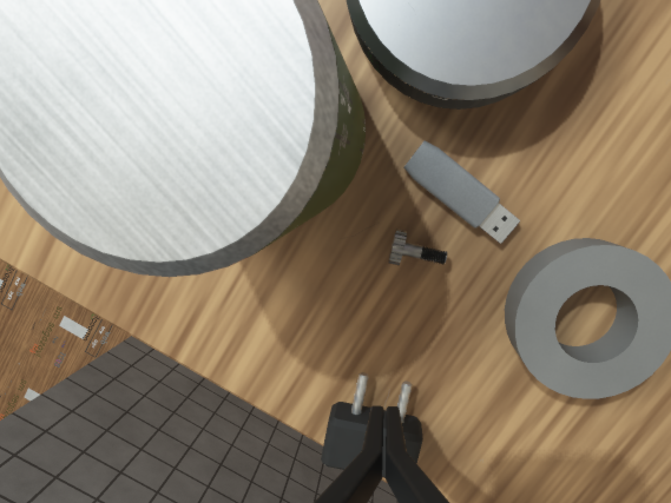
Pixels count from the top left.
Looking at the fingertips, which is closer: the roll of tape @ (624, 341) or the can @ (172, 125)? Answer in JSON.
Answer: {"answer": "roll of tape"}
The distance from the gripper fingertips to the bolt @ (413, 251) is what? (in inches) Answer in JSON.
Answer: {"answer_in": 2.6}
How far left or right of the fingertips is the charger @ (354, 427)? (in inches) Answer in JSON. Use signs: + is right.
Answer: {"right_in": -0.5}
